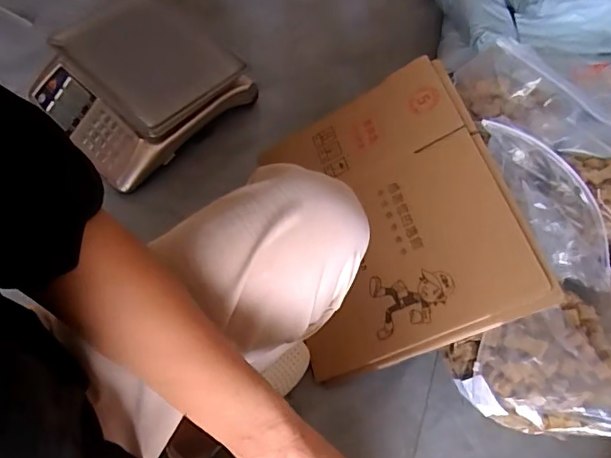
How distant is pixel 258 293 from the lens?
1.307ft

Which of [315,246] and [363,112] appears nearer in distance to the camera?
[315,246]

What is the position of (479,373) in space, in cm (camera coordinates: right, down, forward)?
(23.1, 19.3, 63.3)

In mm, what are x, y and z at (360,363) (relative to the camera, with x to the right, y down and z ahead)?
(81, 197, 699)

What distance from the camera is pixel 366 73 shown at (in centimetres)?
104.8

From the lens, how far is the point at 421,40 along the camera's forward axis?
1.039 m

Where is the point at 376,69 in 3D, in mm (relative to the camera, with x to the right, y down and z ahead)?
(157, -351, 1050)

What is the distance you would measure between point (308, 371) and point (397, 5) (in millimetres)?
829

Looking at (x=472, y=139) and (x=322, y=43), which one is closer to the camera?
(x=472, y=139)

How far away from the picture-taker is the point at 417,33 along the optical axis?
3.437 feet

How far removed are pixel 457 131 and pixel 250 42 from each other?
2.045 feet

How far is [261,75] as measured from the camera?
1.133m

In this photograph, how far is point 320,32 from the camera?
1.118 metres

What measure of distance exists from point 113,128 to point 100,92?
7.9cm

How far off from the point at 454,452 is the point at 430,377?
108 mm

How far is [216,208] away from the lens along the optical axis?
0.424 meters

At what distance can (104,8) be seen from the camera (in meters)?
1.034

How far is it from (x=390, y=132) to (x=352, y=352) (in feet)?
1.200

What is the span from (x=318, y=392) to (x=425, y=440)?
0.170 meters

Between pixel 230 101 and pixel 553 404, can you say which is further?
pixel 230 101

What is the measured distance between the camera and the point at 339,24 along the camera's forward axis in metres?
1.112

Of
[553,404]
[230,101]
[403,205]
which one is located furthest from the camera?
[230,101]

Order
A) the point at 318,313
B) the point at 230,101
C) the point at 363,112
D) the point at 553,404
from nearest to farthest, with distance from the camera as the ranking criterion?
1. the point at 318,313
2. the point at 553,404
3. the point at 363,112
4. the point at 230,101
